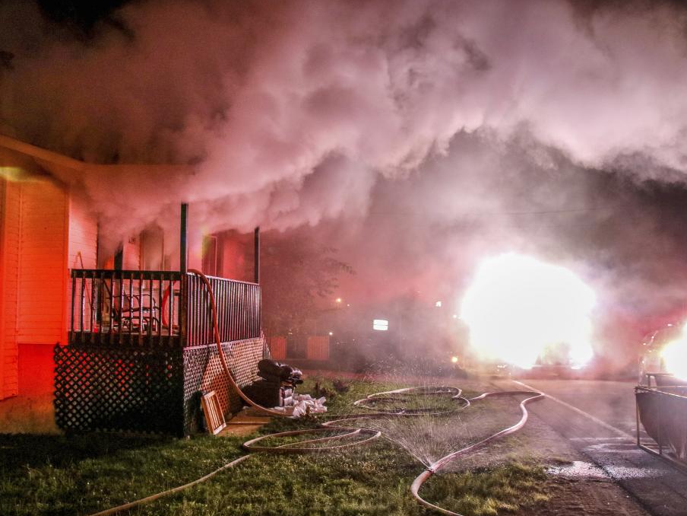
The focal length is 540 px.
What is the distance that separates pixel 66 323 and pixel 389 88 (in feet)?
25.1

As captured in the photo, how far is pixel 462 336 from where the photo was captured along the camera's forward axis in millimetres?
25639

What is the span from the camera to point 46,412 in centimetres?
895

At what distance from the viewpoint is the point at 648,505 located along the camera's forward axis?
221 inches

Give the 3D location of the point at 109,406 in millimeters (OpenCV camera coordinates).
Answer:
(-3814, 2405, 8711)

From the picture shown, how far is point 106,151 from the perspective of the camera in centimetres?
1006

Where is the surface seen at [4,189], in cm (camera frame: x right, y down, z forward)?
(-572, -115, 905)

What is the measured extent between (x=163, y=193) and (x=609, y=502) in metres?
8.81

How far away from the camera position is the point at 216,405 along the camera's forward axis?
933 centimetres

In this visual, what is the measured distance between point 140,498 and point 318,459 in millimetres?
2376

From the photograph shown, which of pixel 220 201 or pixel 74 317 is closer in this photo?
pixel 74 317

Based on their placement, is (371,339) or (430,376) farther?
(371,339)

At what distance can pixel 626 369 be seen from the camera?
2064 cm

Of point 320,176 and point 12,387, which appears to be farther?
point 320,176

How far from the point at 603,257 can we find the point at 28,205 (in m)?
22.3

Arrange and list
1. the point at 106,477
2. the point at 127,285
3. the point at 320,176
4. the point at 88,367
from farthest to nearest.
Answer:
the point at 320,176 > the point at 127,285 > the point at 88,367 > the point at 106,477

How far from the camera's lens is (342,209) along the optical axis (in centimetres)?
1860

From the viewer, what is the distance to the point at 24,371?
30.0 ft

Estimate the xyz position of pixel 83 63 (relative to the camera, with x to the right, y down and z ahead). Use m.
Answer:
(-5.37, -4.01, 11.05)

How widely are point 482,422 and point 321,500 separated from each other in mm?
5353

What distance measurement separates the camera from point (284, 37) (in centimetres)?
1046

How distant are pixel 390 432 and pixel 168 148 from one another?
6732 millimetres

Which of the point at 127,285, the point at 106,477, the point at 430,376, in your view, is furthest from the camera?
the point at 430,376
